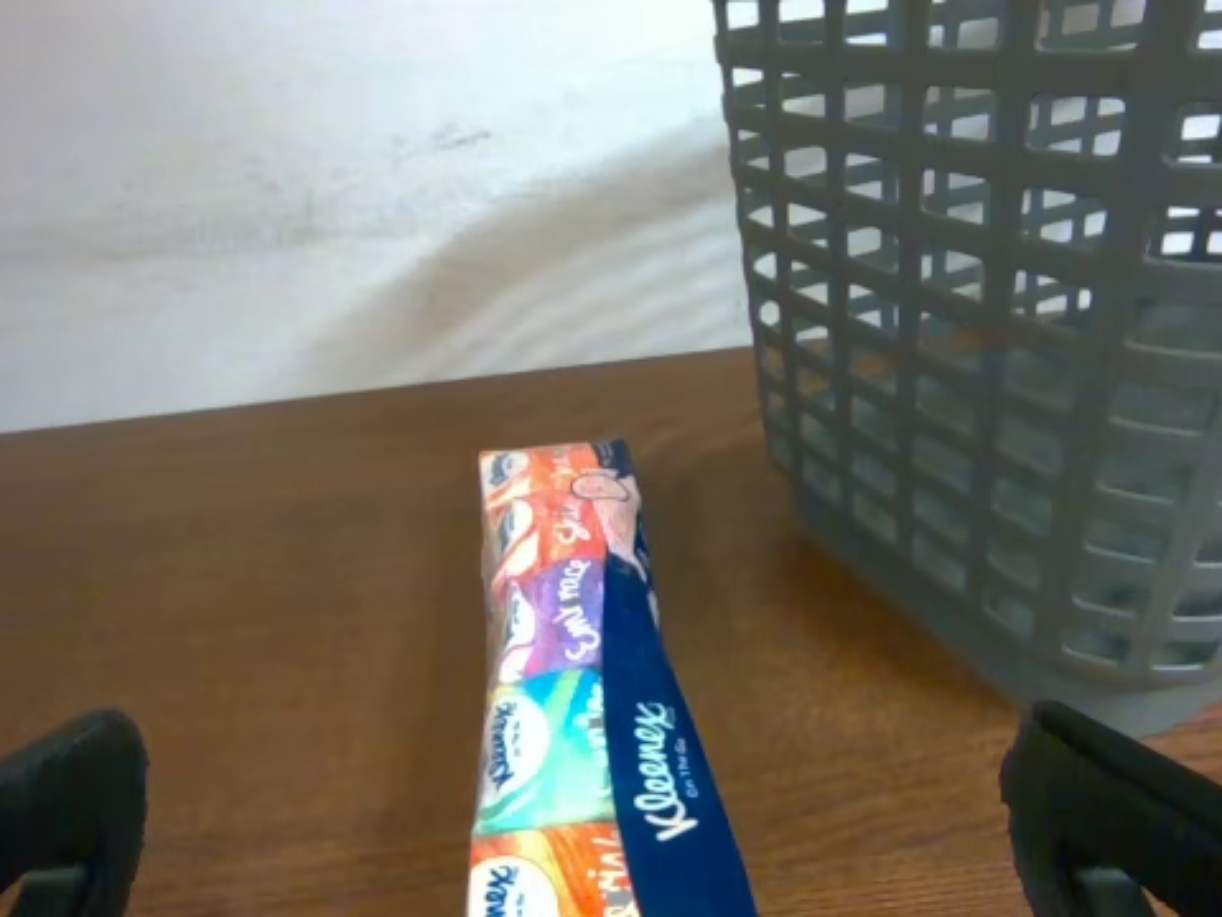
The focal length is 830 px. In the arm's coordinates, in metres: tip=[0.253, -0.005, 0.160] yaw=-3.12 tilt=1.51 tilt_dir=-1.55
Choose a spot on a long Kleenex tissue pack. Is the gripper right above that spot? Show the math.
Long Kleenex tissue pack: at (599, 824)
Where the gripper would land: below the picture
Gap right in the picture ≈ -0.010 m
Gap up in the picture ≈ 0.079 m
Picture right, in the arm's axes = (cos(yaw), sin(yaw)) = (cos(-3.12), sin(-3.12)) = (-1.000, -0.022)
Picture up, in the arm's axes = (-sin(yaw), cos(yaw)) = (0.022, -1.000)
Move = gap right × picture right + gap up × picture up = -0.010 × (-1.000, -0.022) + 0.079 × (0.022, -1.000) = (0.012, -0.079) m
New position = tip + move = (0.253, -0.005) + (0.012, -0.079) = (0.265, -0.084) m
Length of the move = √(0.012² + (-0.079)²) = 0.080 m
Lined up (within 0.02 m)? 0.080 ≥ 0.02, so no
